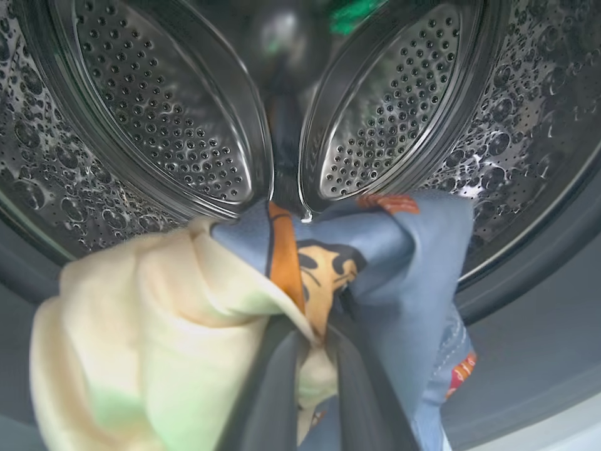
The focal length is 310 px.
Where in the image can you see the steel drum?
[159, 119]

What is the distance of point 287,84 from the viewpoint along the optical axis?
27.9cm

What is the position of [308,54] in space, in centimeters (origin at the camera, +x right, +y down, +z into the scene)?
(0.8, -14.9, 26.3)

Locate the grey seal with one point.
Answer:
[596,294]

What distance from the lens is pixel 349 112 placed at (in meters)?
0.314

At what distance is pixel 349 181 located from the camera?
35.6 centimetres

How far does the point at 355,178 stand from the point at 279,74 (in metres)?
0.142

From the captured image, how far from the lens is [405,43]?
278mm

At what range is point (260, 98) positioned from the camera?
0.955 feet

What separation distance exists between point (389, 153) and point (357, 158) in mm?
36

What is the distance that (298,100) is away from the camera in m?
0.291

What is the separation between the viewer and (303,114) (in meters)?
0.301

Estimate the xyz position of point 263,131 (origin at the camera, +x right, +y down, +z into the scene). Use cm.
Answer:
(-3.7, -9.6, 31.3)

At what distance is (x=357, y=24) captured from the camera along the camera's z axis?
257 mm
